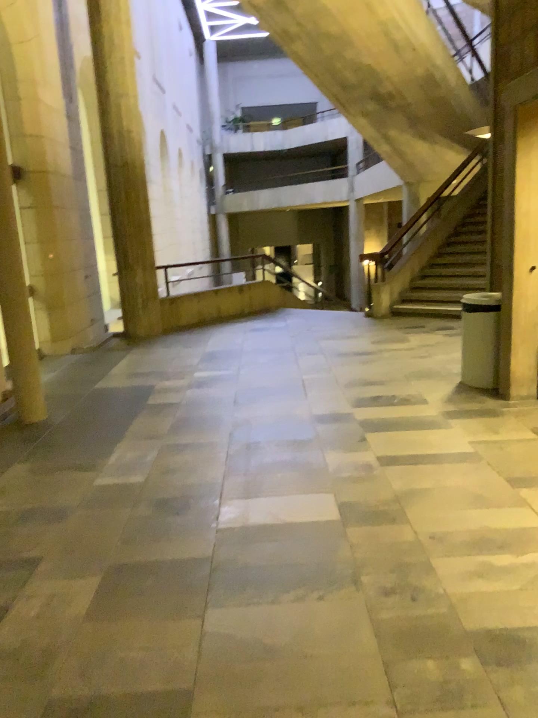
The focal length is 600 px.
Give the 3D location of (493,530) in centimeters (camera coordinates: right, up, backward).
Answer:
(101, -80, -266)

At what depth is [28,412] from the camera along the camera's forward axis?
4.57 meters

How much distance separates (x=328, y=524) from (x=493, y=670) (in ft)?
3.48

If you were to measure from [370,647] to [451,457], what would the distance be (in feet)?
5.66

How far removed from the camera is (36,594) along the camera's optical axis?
2383 mm

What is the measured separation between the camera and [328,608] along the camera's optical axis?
2.19 meters

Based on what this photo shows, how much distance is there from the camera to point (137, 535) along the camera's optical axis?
279 cm

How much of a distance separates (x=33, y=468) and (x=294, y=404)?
193 centimetres

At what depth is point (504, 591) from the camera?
2.22 meters

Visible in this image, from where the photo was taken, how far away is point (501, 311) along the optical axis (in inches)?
179

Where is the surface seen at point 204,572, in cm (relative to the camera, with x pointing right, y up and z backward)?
(-26, -91, -246)

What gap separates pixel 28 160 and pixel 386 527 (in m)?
4.05

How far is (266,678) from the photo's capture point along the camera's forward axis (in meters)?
1.87

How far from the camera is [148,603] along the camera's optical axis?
7.47 ft

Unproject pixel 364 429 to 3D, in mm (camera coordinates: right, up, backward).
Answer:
(652, -527, -4027)

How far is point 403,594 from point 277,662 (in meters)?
0.57

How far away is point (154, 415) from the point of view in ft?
15.0

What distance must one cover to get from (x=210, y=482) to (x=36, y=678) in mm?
1509
